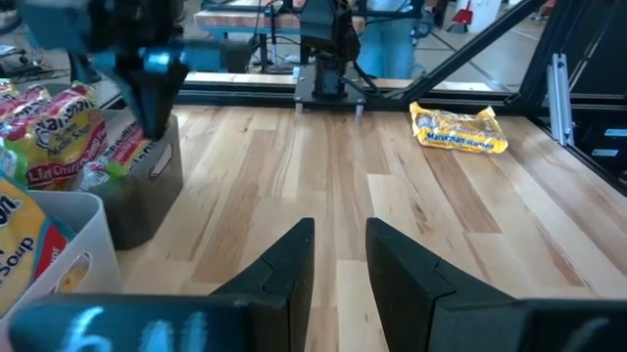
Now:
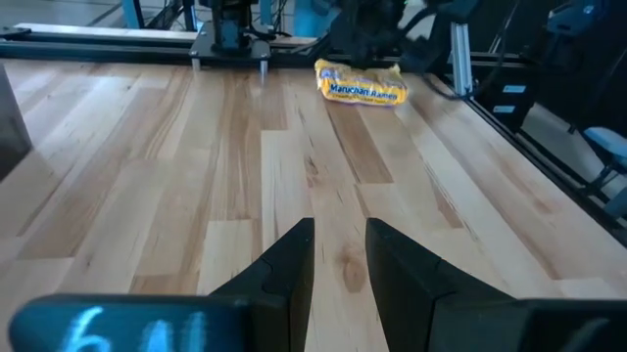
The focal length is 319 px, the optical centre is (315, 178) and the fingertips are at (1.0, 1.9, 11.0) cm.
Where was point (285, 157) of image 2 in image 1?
[393, 202]
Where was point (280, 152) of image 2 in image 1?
[388, 196]
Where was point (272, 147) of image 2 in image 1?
[380, 191]
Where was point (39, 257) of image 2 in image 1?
[208, 281]
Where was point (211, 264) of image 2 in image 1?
[345, 301]
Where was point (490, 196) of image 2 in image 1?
[608, 252]
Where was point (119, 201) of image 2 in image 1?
[258, 236]
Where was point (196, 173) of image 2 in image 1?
[317, 213]
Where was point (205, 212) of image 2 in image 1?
[331, 251]
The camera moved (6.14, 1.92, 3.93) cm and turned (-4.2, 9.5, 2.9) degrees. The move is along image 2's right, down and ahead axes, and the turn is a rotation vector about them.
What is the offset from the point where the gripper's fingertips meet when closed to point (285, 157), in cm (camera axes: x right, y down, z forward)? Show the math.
Match in image 1: (393, 202)
Lens distortion: small
Without the rotation = (393, 202) rotated by (4.2, -9.5, -2.9) degrees = (339, 176)
Shift in x = 339 - 285 = 54 px
Pixels from centre = 339 - 315 = 24 px
Depth = (focal length · move right - pixels from centre · move ahead) / shift = (319 · 6.14 - 24 · 3.93) / 54 = (1958.66 - 94.32) / 54 = 1864.34 / 54 = 34.5 cm
Right of the camera = (x - centre x) · depth / focal length = (285 - 315) · 34.5 / 319 = -3.2 cm
Down from the camera = (y - centre y) · depth / focal length = (157 - 178) · 34.5 / 319 = -2.3 cm
From the fingertips = (right, down, depth) - fingertips = (-3.2, -2.3, 34.5) - (1.0, 1.9, 11.0) = (-4.2, -4.2, 23.5) cm
Between the fingers? no
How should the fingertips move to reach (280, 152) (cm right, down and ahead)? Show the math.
Match in image 1: (388, 196)
Lens distortion: small
Without the rotation = (388, 196) rotated by (4.2, -9.5, -2.9) degrees = (334, 170)
Shift in x = 334 - 280 = 54 px
Pixels from centre = 334 - 315 = 19 px
Depth = (focal length · move right - pixels from centre · move ahead) / shift = (319 · 6.14 - 19 · 3.93) / 54 = (1958.66 - 74.67) / 54 = 1883.99 / 54 = 34.9 cm
Right of the camera = (x - centre x) · depth / focal length = (280 - 315) · 34.9 / 319 = -3.8 cm
Down from the camera = (y - centre y) · depth / focal length = (152 - 178) · 34.9 / 319 = -2.8 cm
From the fingertips = (right, down, depth) - fingertips = (-3.8, -2.8, 34.9) - (1.0, 1.9, 11.0) = (-4.8, -4.7, 23.9) cm
Between the fingers? no
